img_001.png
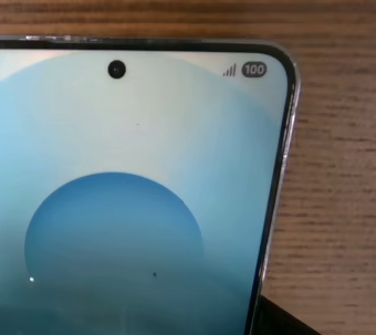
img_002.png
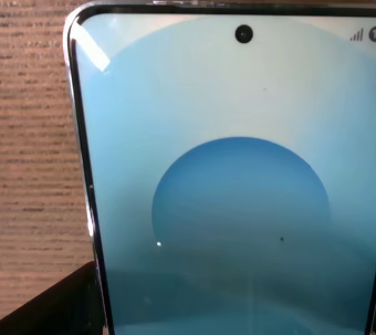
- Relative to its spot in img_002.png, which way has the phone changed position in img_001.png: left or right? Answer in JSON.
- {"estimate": "left"}
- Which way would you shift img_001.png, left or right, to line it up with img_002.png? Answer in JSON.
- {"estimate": "right"}
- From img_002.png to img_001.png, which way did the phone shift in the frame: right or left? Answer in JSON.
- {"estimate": "left"}
